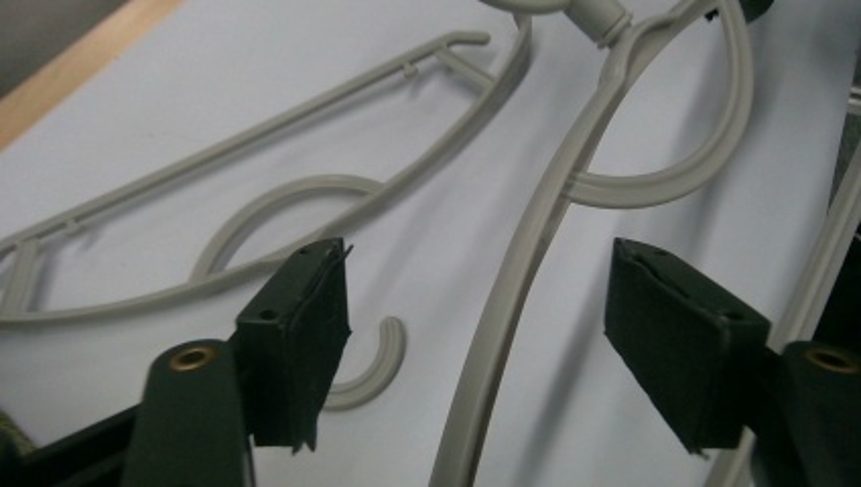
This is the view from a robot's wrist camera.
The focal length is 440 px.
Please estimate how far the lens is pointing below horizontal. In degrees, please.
61
